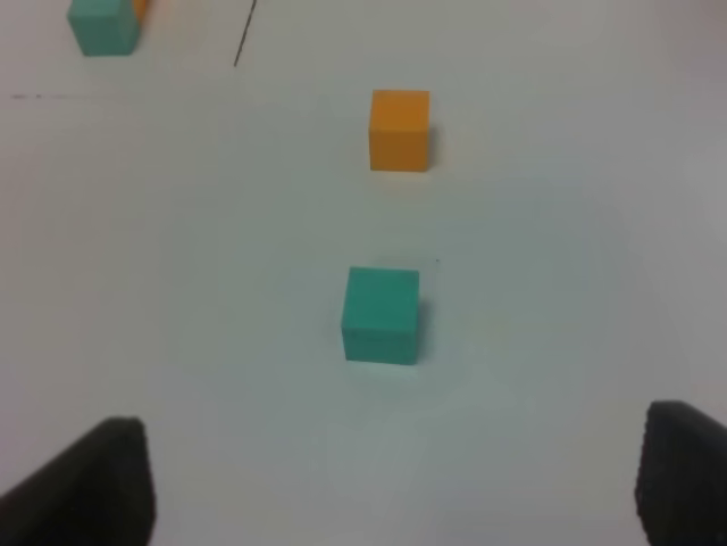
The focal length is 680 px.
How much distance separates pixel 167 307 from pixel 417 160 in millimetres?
194

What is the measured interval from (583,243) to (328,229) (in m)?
0.164

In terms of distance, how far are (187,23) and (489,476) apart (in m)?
0.473

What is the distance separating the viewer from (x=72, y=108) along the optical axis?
1.798ft

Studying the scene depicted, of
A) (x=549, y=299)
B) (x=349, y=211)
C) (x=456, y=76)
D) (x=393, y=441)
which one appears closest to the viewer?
(x=393, y=441)

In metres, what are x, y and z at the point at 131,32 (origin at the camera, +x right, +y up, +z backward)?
(-0.191, 0.204, -0.576)

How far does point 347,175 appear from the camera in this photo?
1.599ft

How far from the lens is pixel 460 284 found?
0.423 metres

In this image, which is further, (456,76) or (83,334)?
(456,76)

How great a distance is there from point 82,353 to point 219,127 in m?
0.207

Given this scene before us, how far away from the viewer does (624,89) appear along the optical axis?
20.81 inches

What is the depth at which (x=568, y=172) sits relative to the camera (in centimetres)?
47.7

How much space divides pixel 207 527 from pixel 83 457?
0.261 m

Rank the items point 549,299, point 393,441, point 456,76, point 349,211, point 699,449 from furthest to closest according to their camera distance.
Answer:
1. point 456,76
2. point 349,211
3. point 549,299
4. point 393,441
5. point 699,449

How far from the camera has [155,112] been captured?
0.542 metres

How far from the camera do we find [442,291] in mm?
420

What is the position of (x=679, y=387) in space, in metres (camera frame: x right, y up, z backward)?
(0.172, -0.059, -0.372)

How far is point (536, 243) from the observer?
1.441 feet

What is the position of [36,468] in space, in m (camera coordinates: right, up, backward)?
(-0.170, -0.100, -0.364)

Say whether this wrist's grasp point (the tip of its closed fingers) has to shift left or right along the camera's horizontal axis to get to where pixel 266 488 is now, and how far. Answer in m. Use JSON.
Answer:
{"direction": "left", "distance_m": 0.053}

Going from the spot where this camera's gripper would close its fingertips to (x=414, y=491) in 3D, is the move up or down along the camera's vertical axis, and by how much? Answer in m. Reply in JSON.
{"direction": "down", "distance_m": 0.077}

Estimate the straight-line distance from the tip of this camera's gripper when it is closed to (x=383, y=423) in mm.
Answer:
253

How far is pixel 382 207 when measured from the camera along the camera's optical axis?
1.532ft

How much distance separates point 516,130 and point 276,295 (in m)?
0.221

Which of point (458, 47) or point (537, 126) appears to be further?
point (458, 47)

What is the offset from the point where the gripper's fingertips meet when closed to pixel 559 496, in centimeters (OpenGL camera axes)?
(9.3, -7.7, -22.0)

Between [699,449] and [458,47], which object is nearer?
[699,449]
